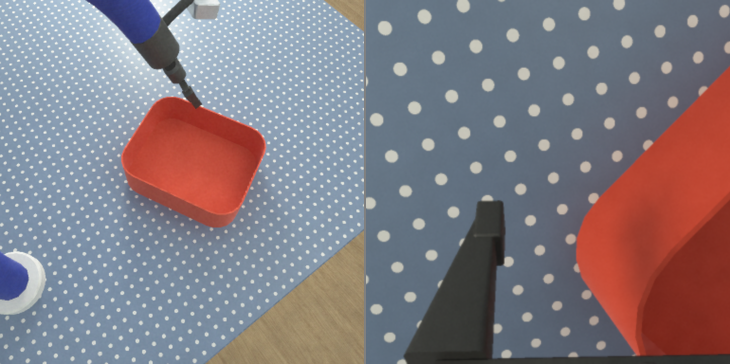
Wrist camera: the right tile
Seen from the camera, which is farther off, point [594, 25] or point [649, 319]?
point [649, 319]
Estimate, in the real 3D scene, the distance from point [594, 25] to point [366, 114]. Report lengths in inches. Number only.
4.4
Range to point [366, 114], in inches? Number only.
6.1
